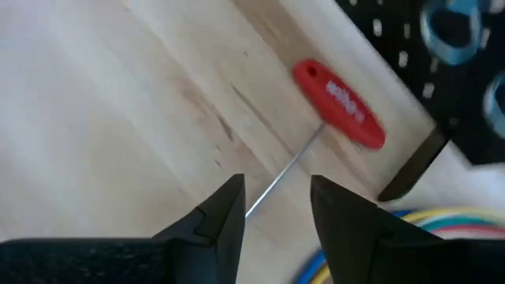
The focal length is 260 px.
Query: The red-handled screwdriver at pixel <340, 106> less wide than 0.01 meters? Yes or no?
Result: no
